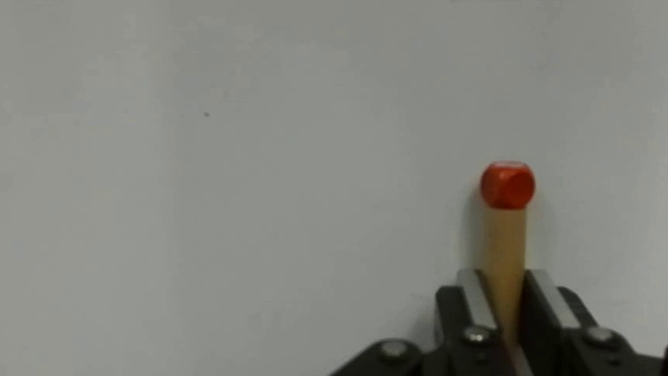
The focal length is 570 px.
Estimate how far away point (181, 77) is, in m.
0.165
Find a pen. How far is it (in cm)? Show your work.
Location: (506, 239)
Endpoints: (481, 253), (525, 253)
Span in pixels = 525 - 481 = 44 px
Actual span ≈ 1.2 cm
Depth = focal length * actual span / span in pixels = 570 * 1.2 / 44 = 15.5 cm
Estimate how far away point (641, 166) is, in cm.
15.9
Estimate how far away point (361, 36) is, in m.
0.157
